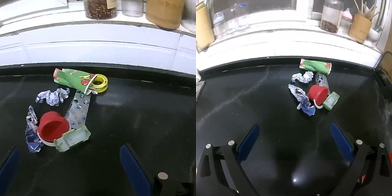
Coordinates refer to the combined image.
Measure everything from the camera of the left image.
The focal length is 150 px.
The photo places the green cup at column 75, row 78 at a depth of 35.4 cm.
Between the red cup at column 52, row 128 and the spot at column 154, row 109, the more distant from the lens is the spot at column 154, row 109.
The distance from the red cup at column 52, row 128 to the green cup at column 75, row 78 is 13.3 cm.
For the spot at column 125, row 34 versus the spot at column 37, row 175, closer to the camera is the spot at column 37, row 175.
